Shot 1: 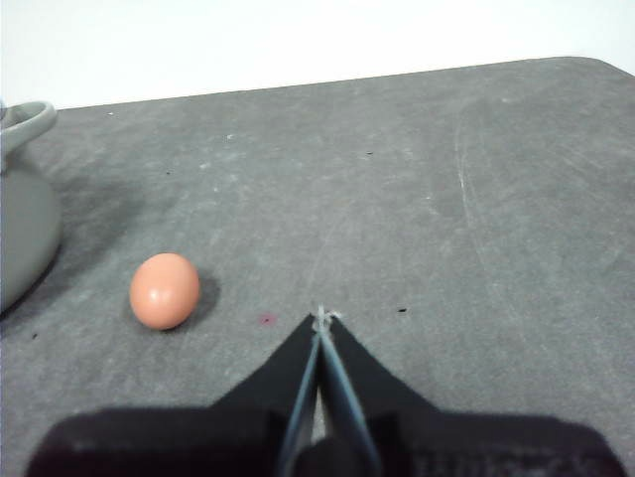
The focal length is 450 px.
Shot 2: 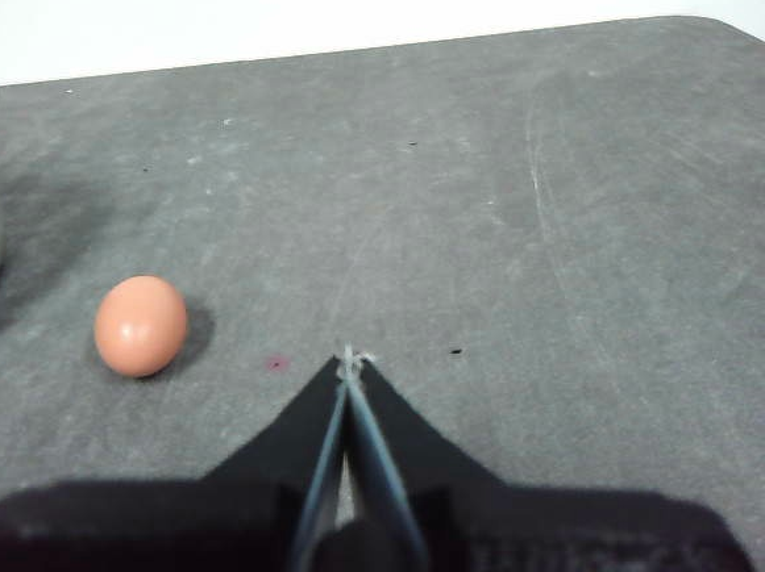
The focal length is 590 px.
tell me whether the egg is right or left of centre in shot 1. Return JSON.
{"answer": "left"}

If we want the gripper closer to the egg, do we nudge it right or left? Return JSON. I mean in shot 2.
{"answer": "left"}

